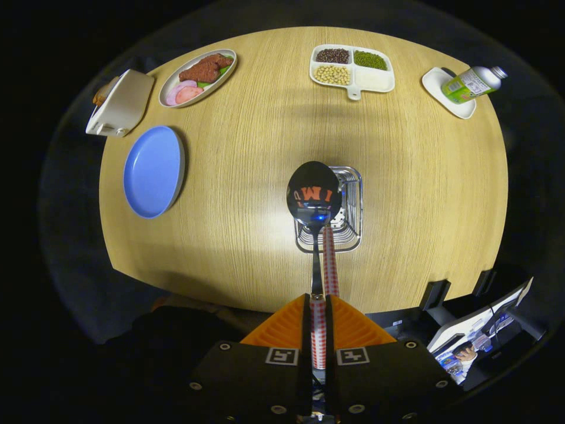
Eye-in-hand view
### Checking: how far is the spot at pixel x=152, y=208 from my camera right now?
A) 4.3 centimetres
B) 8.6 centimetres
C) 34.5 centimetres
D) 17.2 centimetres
C

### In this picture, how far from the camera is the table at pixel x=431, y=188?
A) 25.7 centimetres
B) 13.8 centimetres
A

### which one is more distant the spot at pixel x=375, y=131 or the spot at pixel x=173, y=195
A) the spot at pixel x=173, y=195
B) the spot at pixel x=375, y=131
A

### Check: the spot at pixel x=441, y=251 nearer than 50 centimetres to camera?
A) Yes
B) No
A

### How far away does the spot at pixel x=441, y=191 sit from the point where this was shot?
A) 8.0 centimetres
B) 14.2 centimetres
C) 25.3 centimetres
C

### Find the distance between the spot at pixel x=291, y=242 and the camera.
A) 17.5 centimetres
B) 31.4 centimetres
B

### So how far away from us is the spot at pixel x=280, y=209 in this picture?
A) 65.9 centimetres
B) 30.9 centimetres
B

